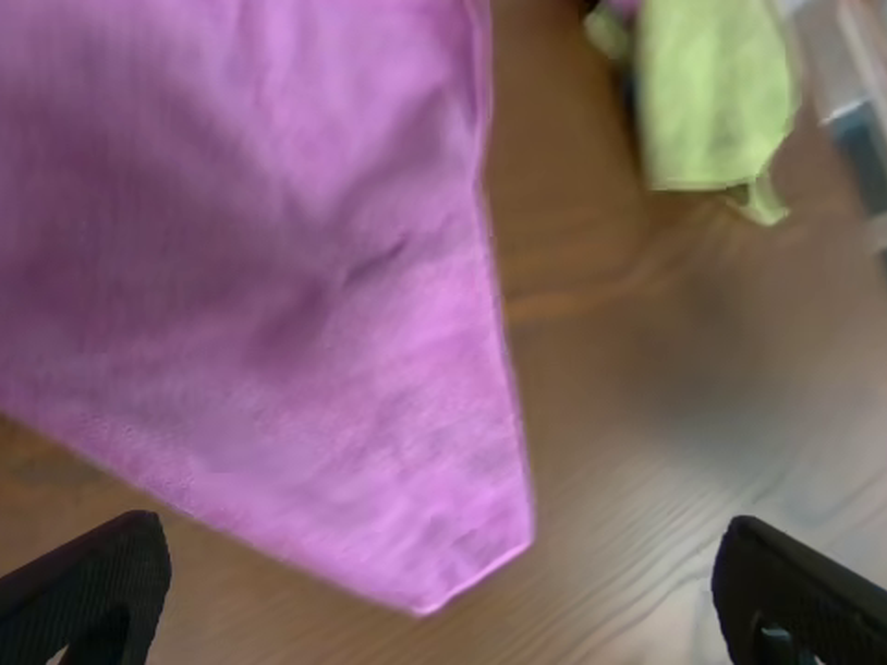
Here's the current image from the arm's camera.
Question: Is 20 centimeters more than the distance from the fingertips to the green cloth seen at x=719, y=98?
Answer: no

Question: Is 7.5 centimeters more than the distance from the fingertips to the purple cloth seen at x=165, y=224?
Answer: no

